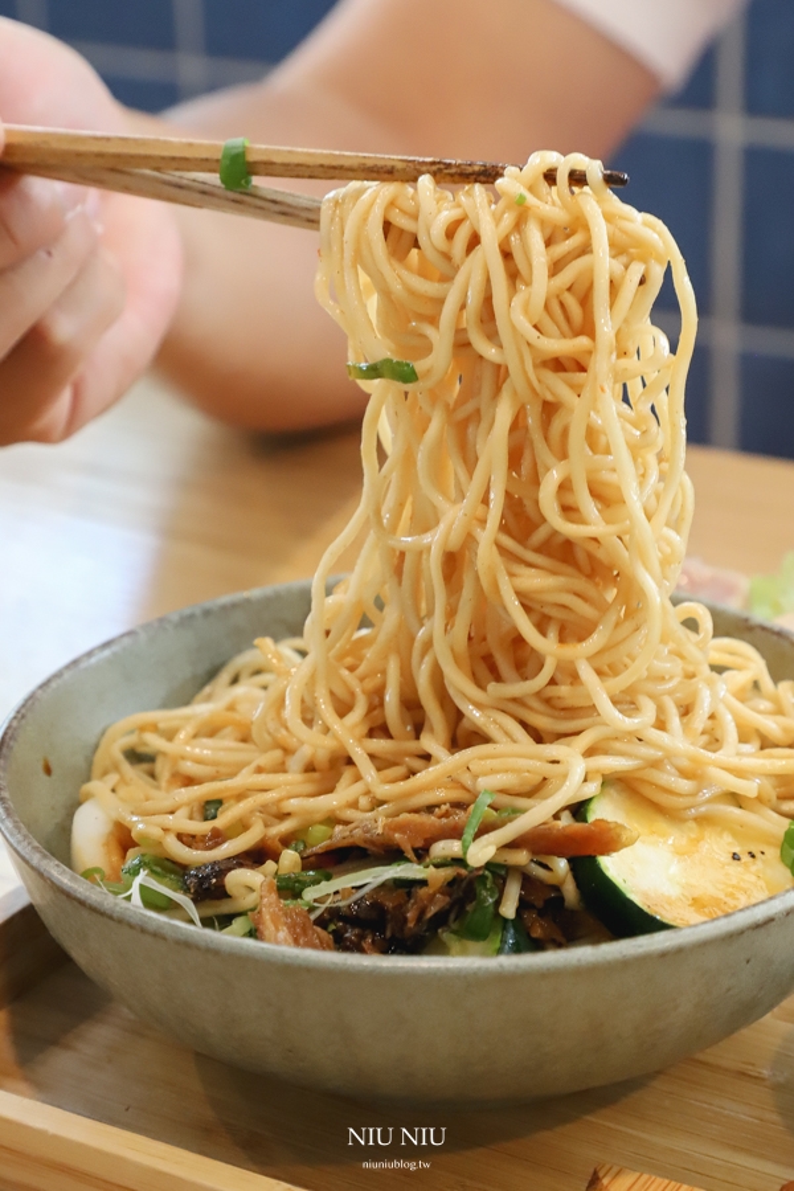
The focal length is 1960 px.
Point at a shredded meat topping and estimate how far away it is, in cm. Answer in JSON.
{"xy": [455, 823], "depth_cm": 39.2}
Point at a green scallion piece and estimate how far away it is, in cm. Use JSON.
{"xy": [385, 371], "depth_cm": 40.9}
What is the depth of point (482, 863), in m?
0.382
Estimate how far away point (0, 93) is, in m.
0.515
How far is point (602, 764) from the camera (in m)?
0.404
